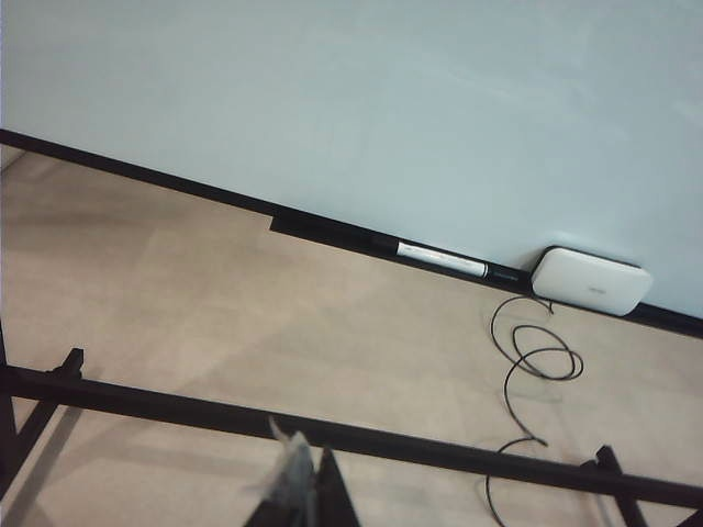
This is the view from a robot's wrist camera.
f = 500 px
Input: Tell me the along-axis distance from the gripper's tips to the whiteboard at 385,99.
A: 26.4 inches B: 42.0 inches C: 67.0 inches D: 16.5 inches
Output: D
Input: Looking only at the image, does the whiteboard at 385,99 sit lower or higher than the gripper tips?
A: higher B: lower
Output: A
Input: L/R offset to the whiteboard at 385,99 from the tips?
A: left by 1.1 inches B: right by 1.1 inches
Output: B
